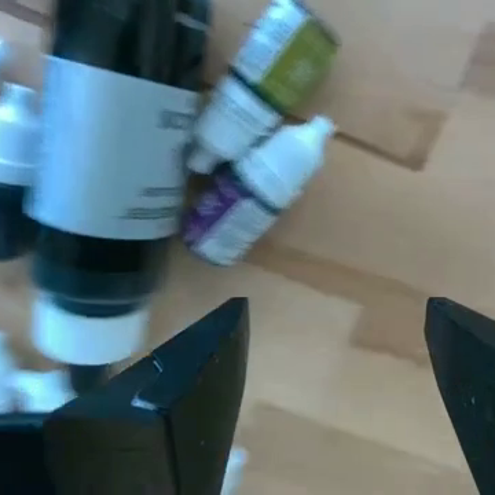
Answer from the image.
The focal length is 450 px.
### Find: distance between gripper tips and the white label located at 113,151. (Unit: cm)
6.7

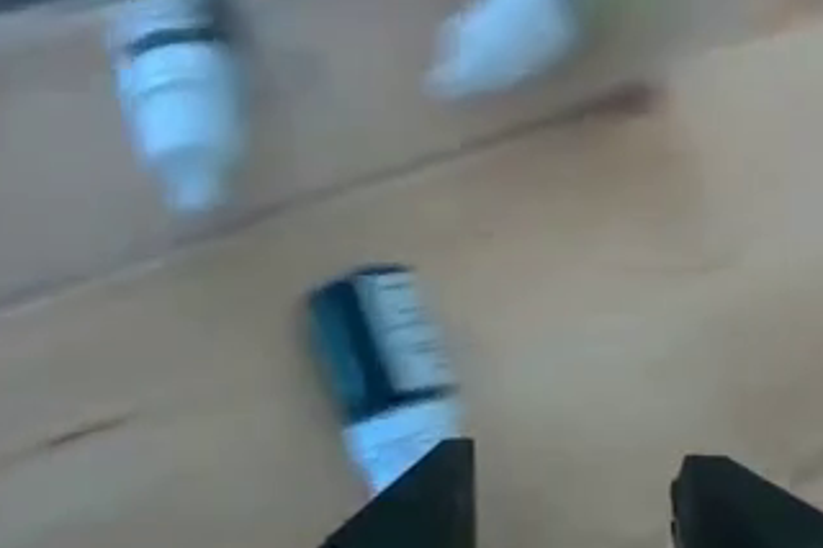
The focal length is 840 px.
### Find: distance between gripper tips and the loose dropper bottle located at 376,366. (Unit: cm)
4.1

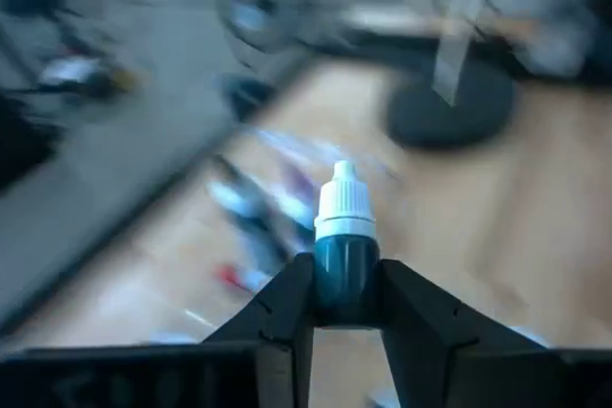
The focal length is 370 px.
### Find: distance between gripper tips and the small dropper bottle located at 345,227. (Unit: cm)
1.9

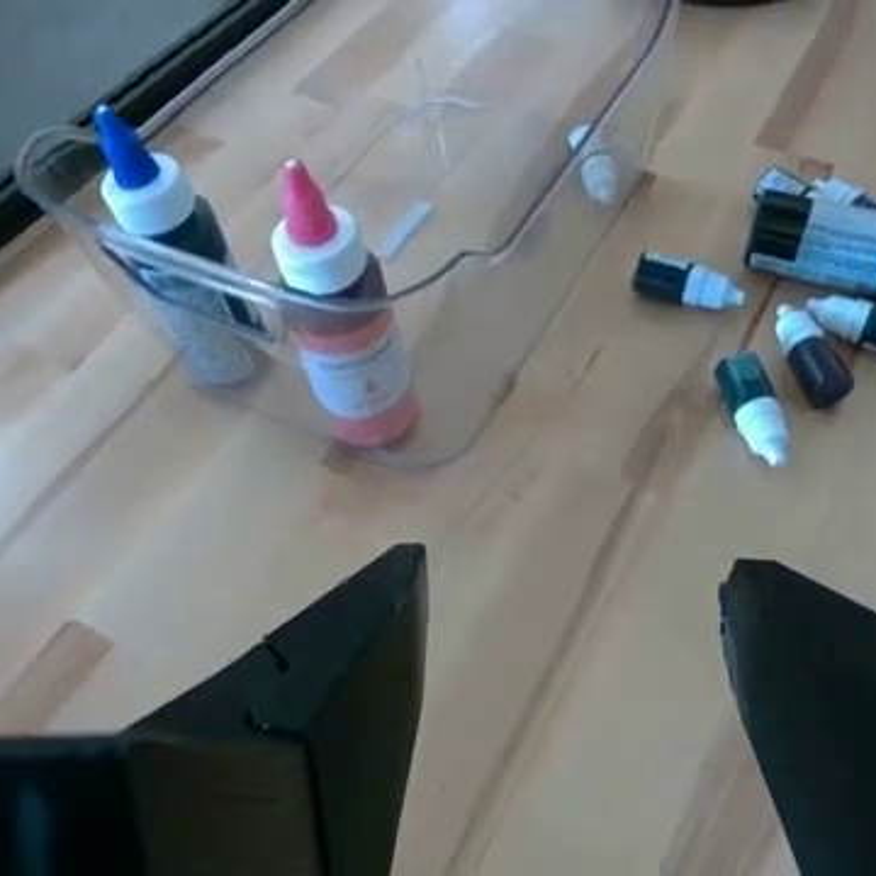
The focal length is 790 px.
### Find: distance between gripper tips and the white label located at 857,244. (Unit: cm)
27.4

